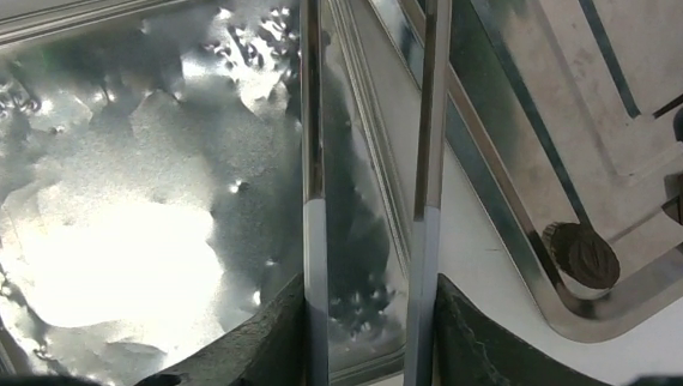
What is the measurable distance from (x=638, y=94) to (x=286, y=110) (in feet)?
0.53

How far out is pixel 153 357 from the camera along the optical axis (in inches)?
9.03

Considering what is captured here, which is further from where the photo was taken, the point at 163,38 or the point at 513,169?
the point at 513,169

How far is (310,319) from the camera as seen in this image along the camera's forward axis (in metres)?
0.12

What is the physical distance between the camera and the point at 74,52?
8.13 inches

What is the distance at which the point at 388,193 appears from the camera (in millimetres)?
229

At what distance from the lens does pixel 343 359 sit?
0.783 ft

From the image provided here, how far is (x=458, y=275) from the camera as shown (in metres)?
0.24

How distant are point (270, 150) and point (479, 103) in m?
0.09

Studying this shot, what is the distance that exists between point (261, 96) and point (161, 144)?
0.04 meters

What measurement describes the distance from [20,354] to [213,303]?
0.08 metres

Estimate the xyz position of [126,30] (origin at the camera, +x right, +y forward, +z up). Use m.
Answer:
(-0.082, 0.207, 0.062)

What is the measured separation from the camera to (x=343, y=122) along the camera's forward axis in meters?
0.22

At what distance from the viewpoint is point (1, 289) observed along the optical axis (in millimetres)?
219

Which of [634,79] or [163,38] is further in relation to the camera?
[634,79]

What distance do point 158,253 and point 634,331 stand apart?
0.784 feet

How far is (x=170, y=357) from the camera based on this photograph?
230 mm

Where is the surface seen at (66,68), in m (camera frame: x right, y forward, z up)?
(-0.104, 0.207, 0.047)

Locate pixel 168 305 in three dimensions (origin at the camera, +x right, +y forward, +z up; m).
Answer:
(-0.074, 0.226, -0.049)

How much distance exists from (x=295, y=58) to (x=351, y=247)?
8.4cm
